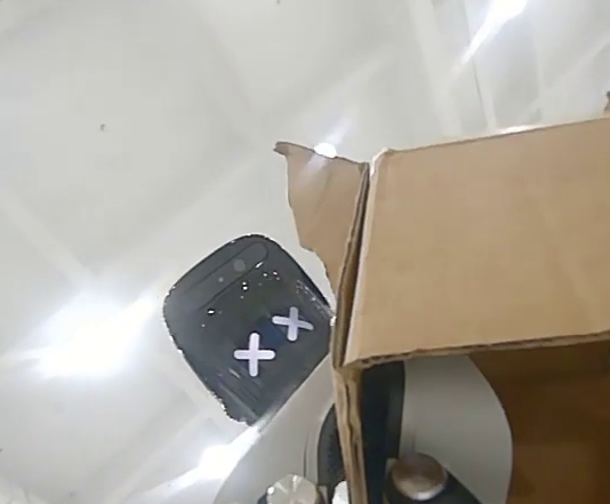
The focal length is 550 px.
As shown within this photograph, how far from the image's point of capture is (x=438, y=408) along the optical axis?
0.303 ft

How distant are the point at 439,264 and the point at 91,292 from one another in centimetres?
438.1

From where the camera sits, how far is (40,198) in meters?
3.841

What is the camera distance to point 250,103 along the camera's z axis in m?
4.022

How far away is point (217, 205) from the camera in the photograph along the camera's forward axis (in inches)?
165.30

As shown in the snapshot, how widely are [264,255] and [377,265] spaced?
1.526 ft

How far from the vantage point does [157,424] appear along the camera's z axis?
465.8 cm

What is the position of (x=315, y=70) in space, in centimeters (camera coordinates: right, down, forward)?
(9.9, -125.8, 407.2)

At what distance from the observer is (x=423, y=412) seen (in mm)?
92

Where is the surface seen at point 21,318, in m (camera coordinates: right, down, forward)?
(-2.121, 0.487, 4.140)

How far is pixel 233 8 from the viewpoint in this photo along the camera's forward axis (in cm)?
376.7

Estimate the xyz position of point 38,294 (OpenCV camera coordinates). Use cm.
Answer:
(-195.5, 30.4, 409.9)

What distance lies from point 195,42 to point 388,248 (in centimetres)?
396.6

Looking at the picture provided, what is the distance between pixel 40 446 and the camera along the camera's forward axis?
455.6 centimetres

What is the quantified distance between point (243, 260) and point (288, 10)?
3659 mm

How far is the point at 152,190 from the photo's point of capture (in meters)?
4.055

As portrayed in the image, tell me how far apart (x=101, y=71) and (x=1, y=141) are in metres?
0.774
